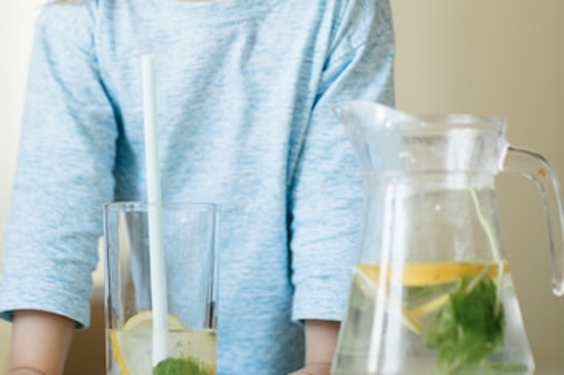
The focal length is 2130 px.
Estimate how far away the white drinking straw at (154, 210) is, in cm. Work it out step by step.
Edge pixels: (148, 55), (160, 363)
Real span ≈ 20.2 cm
Span in the image = √((160 - 148)² + (363 - 55)²) = 308 px
Depth = focal length · real span / span in the image = 2130 · 20.2 / 308 = 139.7 cm
